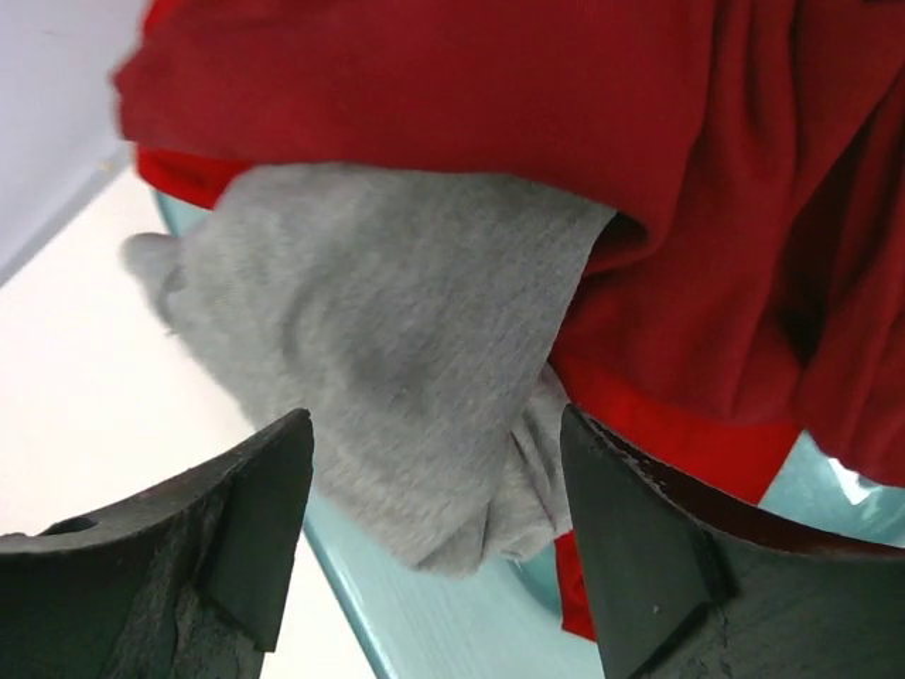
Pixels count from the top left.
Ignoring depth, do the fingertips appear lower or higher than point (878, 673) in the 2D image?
Higher
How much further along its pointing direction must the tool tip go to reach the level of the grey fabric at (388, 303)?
1.3 inches
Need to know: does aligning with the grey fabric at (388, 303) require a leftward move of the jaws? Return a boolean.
True
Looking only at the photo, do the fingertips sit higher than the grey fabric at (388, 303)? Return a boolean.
False
